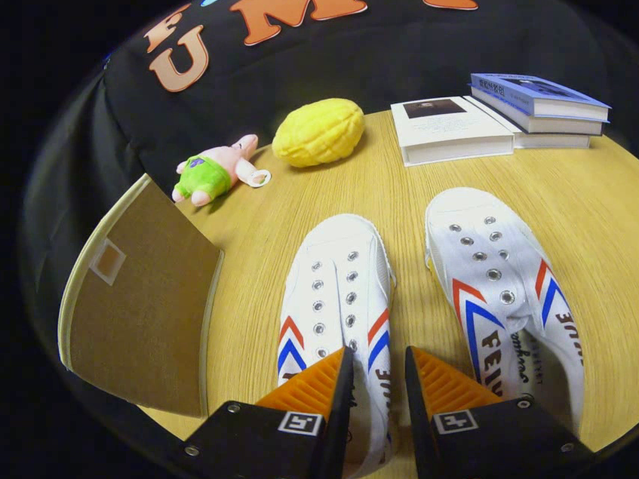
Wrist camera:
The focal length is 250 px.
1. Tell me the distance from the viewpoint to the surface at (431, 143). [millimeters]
284 millimeters, roughly.
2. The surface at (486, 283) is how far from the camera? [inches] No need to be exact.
Its depth is about 5 inches.
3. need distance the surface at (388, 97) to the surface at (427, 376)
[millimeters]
722 millimeters or so.
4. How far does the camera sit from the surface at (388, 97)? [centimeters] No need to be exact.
Estimated at 57 centimeters.
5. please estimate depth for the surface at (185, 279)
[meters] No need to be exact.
Approximately 0.26 meters.
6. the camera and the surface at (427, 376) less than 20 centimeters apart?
Yes
